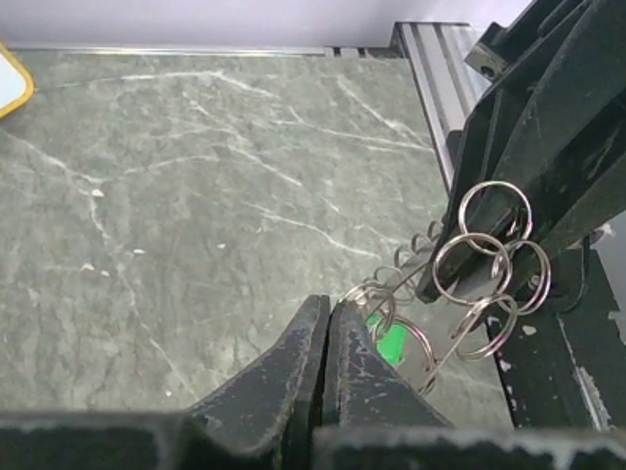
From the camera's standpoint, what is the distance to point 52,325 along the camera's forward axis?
1.562 feet

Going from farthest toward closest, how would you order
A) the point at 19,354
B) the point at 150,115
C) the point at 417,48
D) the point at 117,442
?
the point at 417,48, the point at 150,115, the point at 19,354, the point at 117,442

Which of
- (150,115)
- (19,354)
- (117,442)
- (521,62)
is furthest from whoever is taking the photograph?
(150,115)

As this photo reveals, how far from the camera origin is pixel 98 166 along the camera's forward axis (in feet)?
1.884

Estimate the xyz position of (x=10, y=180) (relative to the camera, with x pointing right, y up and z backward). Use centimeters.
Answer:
(-26.3, 4.7, -55.7)

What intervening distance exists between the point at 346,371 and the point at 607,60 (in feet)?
0.381

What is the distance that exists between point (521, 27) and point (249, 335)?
33.3cm

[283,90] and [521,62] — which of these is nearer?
[521,62]

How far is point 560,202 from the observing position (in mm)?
190

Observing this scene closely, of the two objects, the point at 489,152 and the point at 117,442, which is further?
the point at 489,152

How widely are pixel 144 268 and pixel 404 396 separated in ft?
1.475

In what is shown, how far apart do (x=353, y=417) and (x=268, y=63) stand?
0.641 meters

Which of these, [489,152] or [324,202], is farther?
[324,202]

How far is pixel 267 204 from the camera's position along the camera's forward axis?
0.562m

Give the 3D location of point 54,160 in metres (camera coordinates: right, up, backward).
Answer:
(-0.233, 0.068, -0.576)

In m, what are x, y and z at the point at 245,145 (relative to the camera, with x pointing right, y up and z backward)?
(-0.064, 0.086, -0.604)

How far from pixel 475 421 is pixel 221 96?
1.321 feet

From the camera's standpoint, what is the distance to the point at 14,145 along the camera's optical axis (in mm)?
583

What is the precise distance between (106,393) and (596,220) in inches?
14.56

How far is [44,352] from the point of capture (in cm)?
46.3

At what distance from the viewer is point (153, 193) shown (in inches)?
22.04

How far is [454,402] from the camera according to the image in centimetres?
45.8

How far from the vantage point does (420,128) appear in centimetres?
64.0
